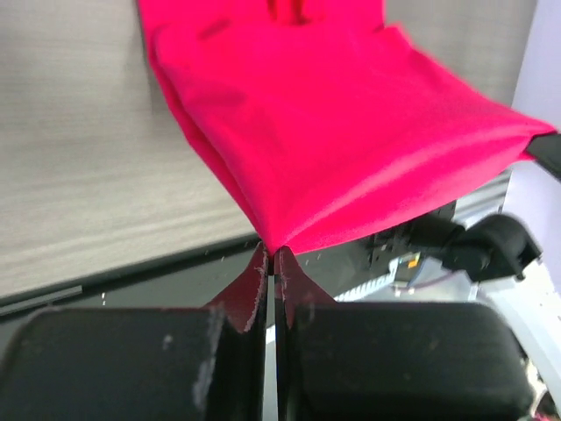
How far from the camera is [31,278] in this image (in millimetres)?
243

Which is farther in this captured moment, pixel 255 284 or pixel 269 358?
pixel 269 358

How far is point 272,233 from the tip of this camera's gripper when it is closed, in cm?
1.2

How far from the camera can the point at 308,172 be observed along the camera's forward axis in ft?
0.574

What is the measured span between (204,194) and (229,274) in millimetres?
88

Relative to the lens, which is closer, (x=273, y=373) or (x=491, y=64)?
(x=273, y=373)

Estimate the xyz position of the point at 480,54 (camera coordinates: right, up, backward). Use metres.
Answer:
(0.289, 0.228, -0.493)

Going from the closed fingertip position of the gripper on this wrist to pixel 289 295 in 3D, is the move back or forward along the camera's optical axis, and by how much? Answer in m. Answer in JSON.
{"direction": "back", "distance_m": 0.058}

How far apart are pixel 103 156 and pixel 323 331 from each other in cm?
25.5

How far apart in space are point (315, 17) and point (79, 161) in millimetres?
232

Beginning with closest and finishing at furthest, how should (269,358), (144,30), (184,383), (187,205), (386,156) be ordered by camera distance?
(184,383)
(386,156)
(144,30)
(187,205)
(269,358)

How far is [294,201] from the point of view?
157 mm

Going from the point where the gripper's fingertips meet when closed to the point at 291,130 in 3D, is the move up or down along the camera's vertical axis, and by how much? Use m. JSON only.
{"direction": "up", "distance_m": 0.067}

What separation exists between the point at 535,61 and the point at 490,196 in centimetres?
24.2

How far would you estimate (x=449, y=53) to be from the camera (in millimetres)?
449

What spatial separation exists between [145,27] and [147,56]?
18 millimetres

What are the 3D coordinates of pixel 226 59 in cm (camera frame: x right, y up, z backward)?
(-4.1, 11.5, -25.7)

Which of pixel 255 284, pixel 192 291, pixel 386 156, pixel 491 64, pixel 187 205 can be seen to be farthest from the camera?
pixel 491 64

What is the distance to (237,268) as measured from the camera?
347 mm

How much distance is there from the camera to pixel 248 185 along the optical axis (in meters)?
0.163

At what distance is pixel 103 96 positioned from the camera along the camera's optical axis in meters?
0.236

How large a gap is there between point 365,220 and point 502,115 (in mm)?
151

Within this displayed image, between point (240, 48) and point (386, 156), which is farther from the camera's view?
point (240, 48)

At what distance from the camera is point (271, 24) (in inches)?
11.10

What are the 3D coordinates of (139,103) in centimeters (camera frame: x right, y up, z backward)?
(-10.4, 8.0, -25.1)

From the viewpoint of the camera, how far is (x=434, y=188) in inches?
8.06

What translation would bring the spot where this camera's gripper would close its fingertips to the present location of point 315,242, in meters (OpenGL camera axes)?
(0.019, 0.004, -0.010)
